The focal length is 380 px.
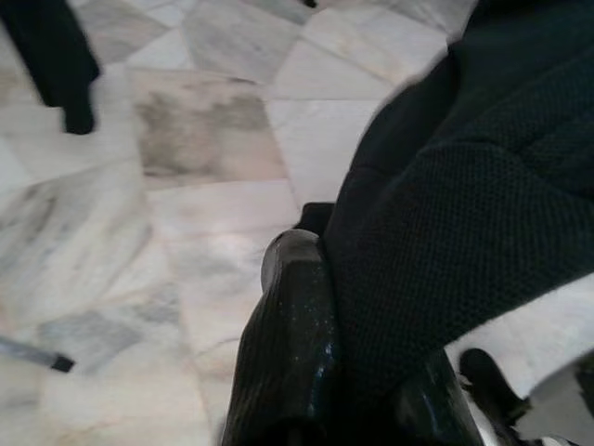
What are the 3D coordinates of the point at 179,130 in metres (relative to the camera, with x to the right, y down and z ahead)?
(-0.285, -0.218, 0.880)

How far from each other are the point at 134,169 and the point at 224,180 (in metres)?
0.206

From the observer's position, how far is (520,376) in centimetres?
69.1

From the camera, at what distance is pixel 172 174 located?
0.839 meters

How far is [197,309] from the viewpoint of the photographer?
718mm

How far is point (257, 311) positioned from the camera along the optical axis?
0.063m

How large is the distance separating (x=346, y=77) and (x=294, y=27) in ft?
0.722

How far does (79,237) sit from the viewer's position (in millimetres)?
781

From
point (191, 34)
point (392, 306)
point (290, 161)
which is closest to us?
point (392, 306)

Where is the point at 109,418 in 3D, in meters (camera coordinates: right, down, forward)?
(-0.327, 0.333, 0.639)

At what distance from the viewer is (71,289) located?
734 mm

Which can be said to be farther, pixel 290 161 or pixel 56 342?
pixel 290 161

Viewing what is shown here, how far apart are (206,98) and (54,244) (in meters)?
0.469

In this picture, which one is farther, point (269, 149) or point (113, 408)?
point (269, 149)

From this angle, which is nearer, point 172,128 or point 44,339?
point 44,339

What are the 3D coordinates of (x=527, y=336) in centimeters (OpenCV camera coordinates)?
(43.6, 21.8, 72.2)

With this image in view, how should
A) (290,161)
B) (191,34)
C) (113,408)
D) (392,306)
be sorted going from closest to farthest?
(392,306)
(113,408)
(290,161)
(191,34)

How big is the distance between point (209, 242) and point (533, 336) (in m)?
0.664

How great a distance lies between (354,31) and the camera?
1.023m

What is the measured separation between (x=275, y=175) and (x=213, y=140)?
6.66 inches

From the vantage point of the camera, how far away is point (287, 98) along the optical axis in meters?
0.925

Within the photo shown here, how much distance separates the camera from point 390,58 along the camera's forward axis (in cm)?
99.0

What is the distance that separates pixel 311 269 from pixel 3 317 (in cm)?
87.7
